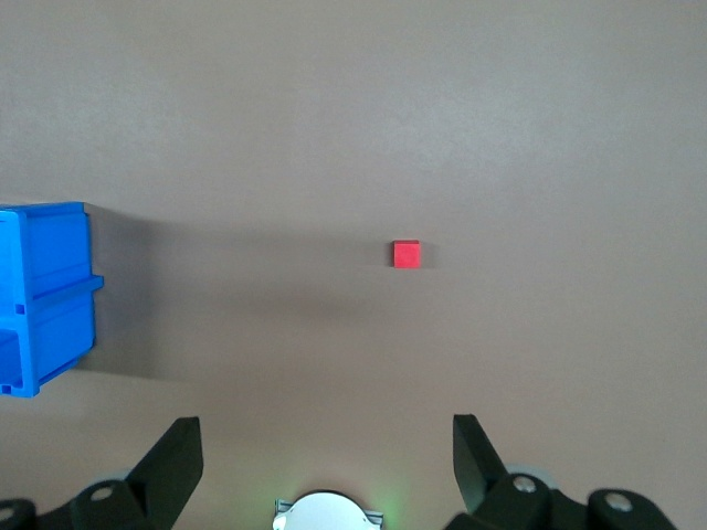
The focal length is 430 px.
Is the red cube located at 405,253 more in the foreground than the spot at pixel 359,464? Yes
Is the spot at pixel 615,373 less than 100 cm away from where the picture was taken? Yes
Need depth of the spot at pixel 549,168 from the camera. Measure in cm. 59.0
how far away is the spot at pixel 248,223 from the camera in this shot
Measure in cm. 64.3
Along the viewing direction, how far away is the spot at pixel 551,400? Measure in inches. 26.1
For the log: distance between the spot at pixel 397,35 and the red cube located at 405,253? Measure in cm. 29.3
